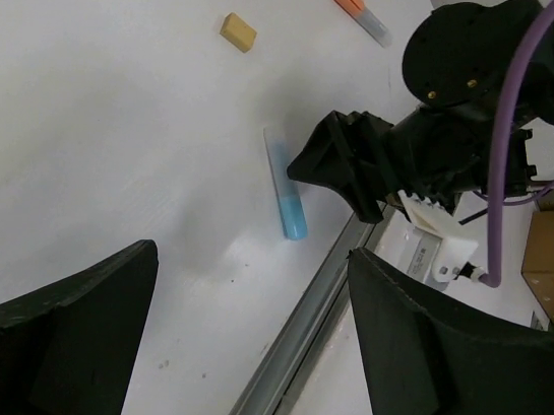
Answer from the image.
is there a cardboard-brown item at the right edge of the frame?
Yes, a brown one.

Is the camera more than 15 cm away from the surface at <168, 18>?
yes

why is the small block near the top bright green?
It isn't green, it's tan-yellow.

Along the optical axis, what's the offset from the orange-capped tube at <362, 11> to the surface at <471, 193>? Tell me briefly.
By about 19.1 cm.

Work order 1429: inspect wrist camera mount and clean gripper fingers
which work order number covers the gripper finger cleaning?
It's work order 1429.

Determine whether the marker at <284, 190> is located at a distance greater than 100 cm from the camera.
no

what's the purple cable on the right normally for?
Carrying power or signals

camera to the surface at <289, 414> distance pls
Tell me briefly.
Roughly 39.1 cm.

